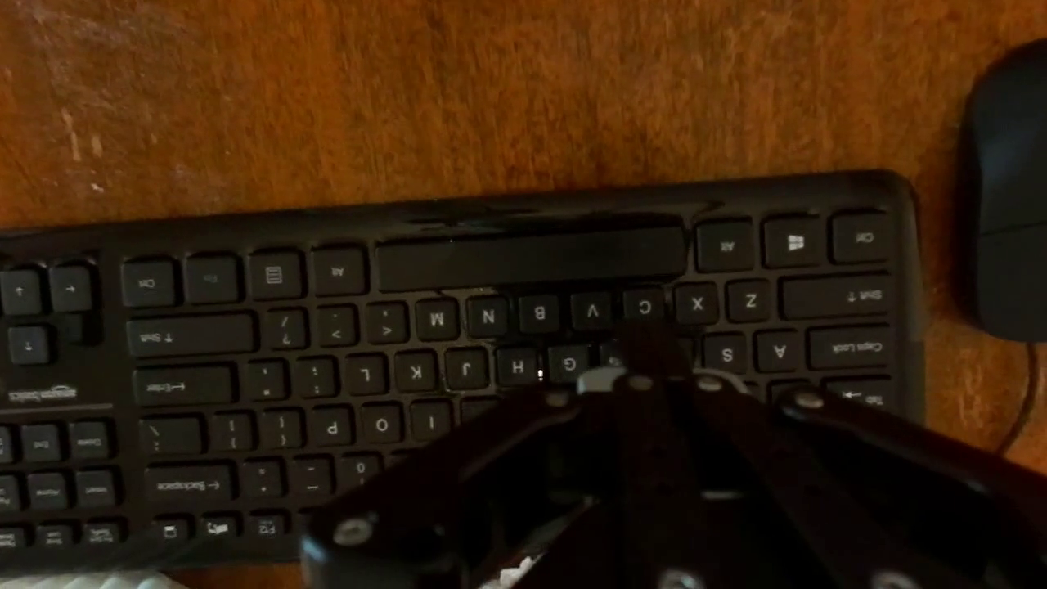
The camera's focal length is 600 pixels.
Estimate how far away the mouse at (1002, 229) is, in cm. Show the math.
True size ≈ 9.9 cm
Opposite edges: (1002, 59), (1002, 338)
Apparent size = 338 − 59 = 279 px
Depth = focal length × true size ÷ apparent size = 600 × 9.9 ÷ 279 = 21.3 cm
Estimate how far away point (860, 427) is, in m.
0.110
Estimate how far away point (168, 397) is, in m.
0.225
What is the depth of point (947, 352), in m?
0.234
